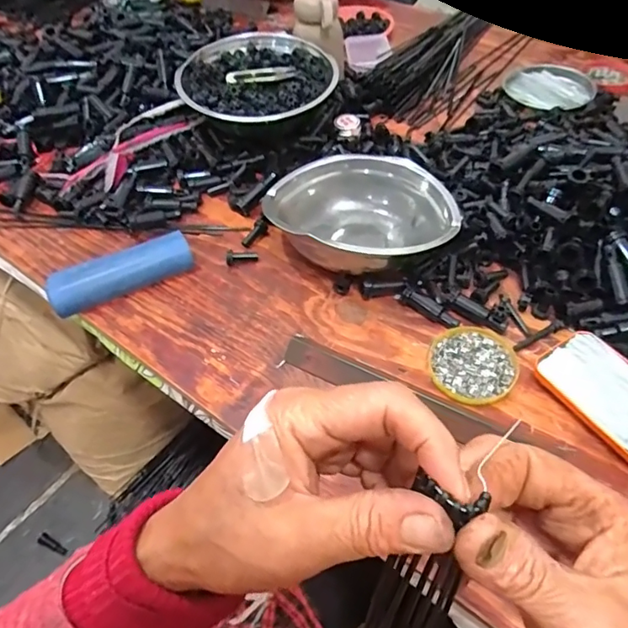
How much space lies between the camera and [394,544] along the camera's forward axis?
0.612ft

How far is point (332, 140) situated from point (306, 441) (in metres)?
0.61

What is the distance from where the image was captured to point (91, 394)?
39.80 inches

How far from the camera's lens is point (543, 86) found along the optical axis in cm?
82.7

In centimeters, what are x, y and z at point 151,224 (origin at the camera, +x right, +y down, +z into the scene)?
(-21.0, -11.6, 65.9)

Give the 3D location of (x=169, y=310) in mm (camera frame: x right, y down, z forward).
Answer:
(-165, -4, 585)

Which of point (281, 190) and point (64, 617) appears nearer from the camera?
point (64, 617)

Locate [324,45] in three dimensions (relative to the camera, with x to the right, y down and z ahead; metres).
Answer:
(0.016, -0.417, 0.793)

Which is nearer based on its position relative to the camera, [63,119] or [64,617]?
[64,617]

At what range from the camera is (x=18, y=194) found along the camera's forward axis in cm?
70.3

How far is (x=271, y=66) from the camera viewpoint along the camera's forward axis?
2.608 feet

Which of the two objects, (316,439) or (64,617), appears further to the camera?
(64,617)

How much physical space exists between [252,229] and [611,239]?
40.9 cm

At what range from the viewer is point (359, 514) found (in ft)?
0.62

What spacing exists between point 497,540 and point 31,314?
3.057ft

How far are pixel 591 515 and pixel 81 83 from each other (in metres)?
0.89

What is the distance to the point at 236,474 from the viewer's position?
201mm

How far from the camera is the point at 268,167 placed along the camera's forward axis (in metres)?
0.72

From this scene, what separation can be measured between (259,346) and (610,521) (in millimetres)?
392

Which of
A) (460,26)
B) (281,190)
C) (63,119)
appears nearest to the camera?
(281,190)

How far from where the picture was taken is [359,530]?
0.612ft

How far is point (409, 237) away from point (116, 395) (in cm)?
68.9

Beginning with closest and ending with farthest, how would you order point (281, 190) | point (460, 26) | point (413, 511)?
point (413, 511) → point (281, 190) → point (460, 26)
